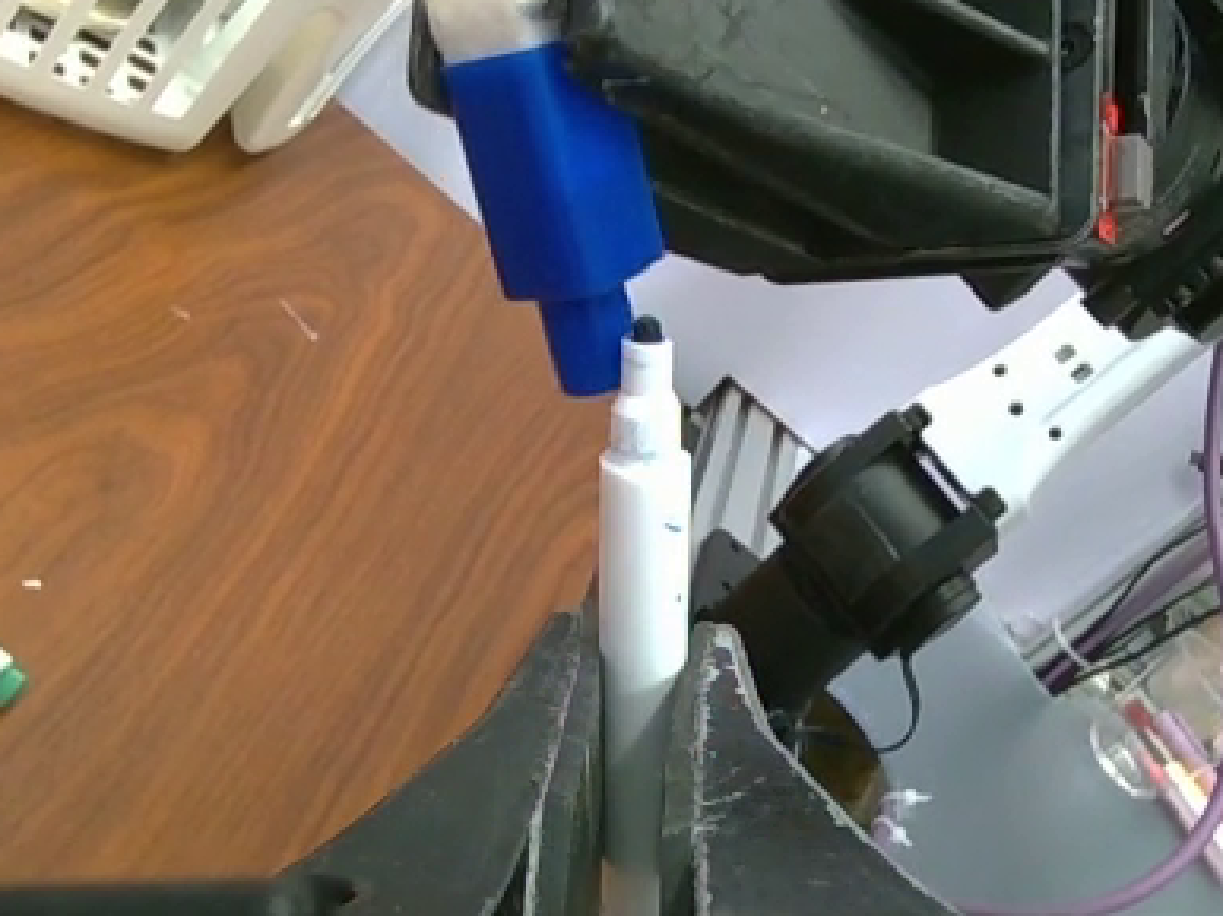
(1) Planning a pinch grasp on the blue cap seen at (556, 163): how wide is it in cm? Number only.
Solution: 1.6
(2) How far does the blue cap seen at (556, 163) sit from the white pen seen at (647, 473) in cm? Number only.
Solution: 3.1
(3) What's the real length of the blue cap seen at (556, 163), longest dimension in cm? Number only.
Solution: 3.2
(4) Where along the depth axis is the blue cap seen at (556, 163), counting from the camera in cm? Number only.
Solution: 10.9
